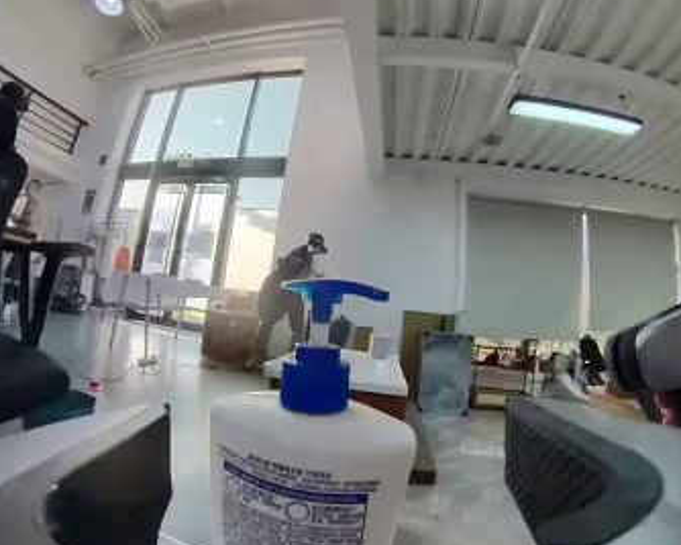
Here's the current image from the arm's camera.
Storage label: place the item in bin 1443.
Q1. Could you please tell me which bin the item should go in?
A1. The item should go in bin 1443.

Q2. depth of the point at x=590, y=229
Use m. Leave out the unit.
A2. 3.70

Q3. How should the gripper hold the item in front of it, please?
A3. Gently by its sides, keeping it upright.

Q4. Depth of the point at x=494, y=260 from the viewer? Use m. Leave out the unit.
A4. 3.86

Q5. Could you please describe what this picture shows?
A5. A gripper's two jaws are on either side of a white container in a bright, high-ceilinged room, with a person bending over in the background.

Q6. Is the bottle at x=310, y=523 nearer to the camera than the point at x=474, y=109, or the other way round?
A6. bottle at x=310, y=523

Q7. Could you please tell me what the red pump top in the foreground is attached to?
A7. The pump top is actually blue, and it is attached to a white bottle.

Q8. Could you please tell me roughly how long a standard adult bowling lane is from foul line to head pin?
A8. About 18.3 metres (60 feet).

Q9. Distance of the point at x=567, y=290 from the lens? Use m. Leave out the unit.
A9. 3.66

